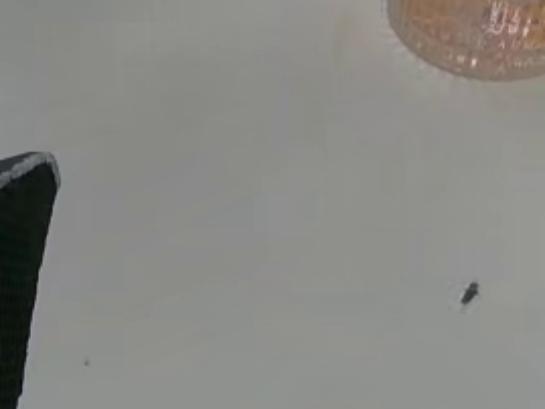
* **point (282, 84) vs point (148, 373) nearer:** point (148, 373)
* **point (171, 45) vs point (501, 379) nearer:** point (501, 379)
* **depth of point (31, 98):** 25 cm
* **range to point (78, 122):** 24 cm
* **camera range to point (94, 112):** 25 cm
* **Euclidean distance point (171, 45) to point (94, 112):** 4 cm
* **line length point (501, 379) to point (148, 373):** 8 cm
